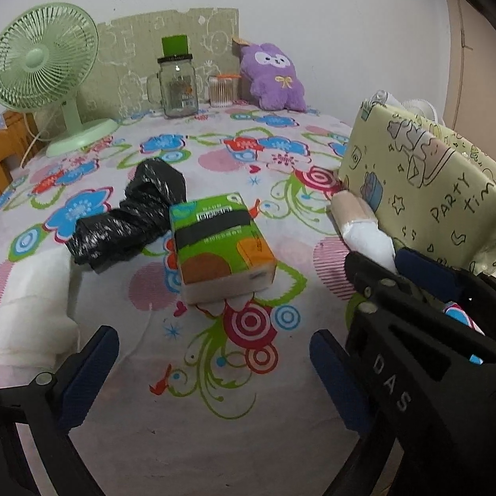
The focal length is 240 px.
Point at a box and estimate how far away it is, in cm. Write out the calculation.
Pixel: (225, 257)
Edge pixels: (176, 256), (264, 239)
Span in the image = √((264 − 176)² + (256 − 239)²) = 90 px
Real span ≈ 5.1 cm
Distance from the camera = focal length × real span ÷ span in the image = 240 × 5.1 ÷ 90 = 13.6 cm
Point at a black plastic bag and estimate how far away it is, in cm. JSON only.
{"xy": [104, 239], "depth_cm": 15.3}
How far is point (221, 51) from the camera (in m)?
0.45
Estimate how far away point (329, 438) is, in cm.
8.3
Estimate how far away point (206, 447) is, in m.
0.09
